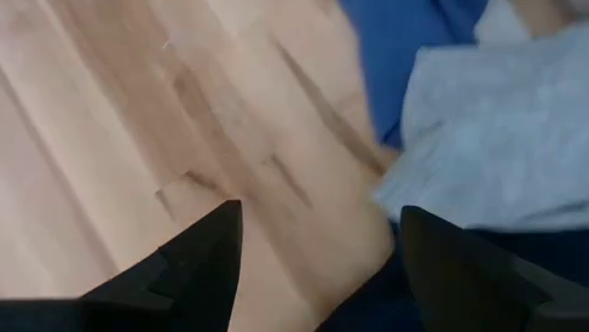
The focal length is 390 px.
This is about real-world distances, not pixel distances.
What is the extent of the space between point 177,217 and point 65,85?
10.5 centimetres

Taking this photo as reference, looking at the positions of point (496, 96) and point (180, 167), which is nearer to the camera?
point (496, 96)

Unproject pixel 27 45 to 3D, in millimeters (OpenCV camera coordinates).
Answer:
(-163, -74, 232)

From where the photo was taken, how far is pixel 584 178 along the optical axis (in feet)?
0.481

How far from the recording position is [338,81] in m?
0.212

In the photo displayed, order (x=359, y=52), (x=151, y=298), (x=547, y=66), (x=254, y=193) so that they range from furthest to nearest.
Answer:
(x=254, y=193)
(x=359, y=52)
(x=547, y=66)
(x=151, y=298)

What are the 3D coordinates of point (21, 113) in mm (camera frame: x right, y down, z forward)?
(-168, -32, 235)

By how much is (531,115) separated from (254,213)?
14.1cm

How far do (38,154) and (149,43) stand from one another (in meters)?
0.098

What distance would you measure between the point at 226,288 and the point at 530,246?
121 millimetres

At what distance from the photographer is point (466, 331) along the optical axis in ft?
0.252

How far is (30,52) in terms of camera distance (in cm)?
23.2

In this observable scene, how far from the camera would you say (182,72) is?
222 millimetres

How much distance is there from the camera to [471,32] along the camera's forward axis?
18.2 cm

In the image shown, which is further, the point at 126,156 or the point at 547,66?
the point at 126,156

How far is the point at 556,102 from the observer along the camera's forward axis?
14.7cm

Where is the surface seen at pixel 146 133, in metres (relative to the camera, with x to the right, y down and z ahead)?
(-0.086, -0.019, 0.226)

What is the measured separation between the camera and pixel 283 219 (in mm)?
219

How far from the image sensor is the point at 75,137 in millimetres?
232

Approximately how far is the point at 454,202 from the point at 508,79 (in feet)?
0.172

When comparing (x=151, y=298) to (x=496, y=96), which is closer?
(x=151, y=298)

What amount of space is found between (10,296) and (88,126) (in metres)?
0.119

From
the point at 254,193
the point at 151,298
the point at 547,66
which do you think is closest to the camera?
the point at 151,298
